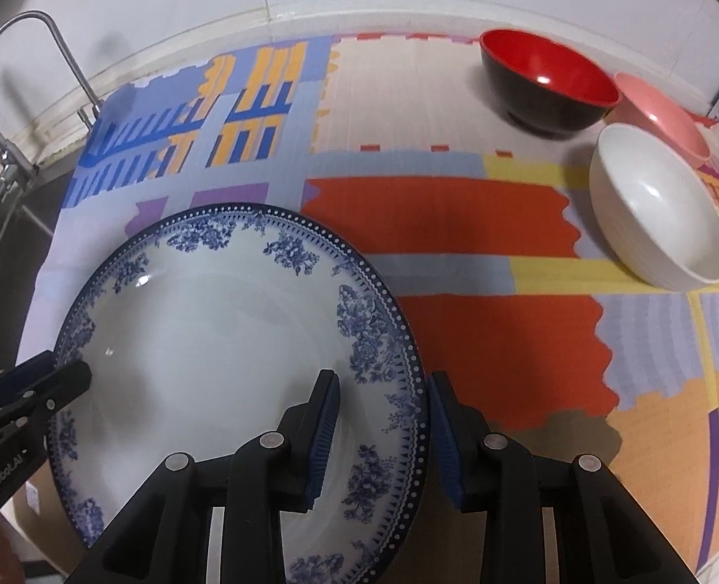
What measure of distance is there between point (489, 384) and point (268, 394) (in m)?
0.104

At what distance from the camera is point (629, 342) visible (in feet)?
0.480

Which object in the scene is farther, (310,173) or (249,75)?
(249,75)

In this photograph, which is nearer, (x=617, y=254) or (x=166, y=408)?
(x=166, y=408)

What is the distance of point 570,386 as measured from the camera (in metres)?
0.142

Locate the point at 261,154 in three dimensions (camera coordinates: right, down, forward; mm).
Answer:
(-76, -104, 223)

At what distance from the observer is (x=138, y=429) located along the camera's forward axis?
12.2cm

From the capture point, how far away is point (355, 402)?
4.62 inches

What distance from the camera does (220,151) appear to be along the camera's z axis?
230 mm

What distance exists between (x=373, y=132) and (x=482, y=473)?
228 millimetres

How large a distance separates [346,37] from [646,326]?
0.395m

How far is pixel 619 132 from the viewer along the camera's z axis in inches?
6.01

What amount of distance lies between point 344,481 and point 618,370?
0.162 metres

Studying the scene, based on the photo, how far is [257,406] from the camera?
0.125m

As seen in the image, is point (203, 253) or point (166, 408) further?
point (203, 253)

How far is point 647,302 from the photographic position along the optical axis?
15.5 cm

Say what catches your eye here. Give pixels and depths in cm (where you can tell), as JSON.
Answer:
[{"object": "pink bowl", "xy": [661, 109]}, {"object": "white bowl", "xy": [655, 209], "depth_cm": 16.8}]

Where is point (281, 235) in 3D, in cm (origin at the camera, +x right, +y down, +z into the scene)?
(-3.6, -2.6, 14.8)
